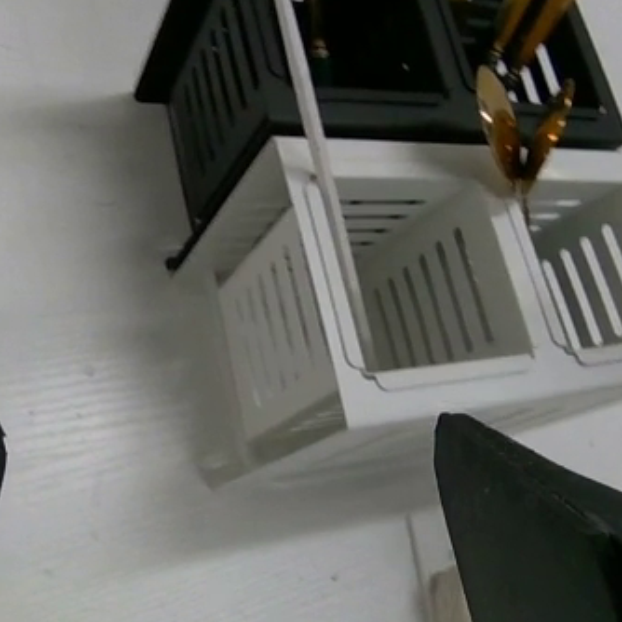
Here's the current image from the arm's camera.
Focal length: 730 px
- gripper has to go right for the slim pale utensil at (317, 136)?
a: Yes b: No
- a
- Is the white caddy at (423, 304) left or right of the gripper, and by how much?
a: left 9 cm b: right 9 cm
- b
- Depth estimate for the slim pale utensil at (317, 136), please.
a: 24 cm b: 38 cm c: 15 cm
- a
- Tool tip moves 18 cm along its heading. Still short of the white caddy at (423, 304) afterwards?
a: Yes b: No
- b
